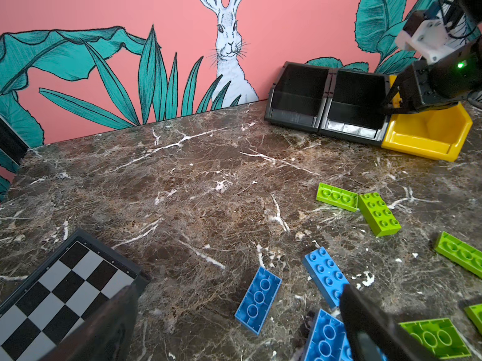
Does the lime green studded plastic brick at pixel (458, 251) need moving right or left to be centred horizontally in the frame?
Left.
Which direction, right or left, would a robot push the blue brick at pixel (255, 306) to get it to the lime green studded plastic brick at pixel (458, 251)?
Right.
Quick one: left or right to line the gripper up with the checkerboard at pixel (81, 277)?
Left.
Toward the blue brick at pixel (255, 306) in the image: is the lime green studded plastic brick at pixel (458, 251) moved up or down?
Down.
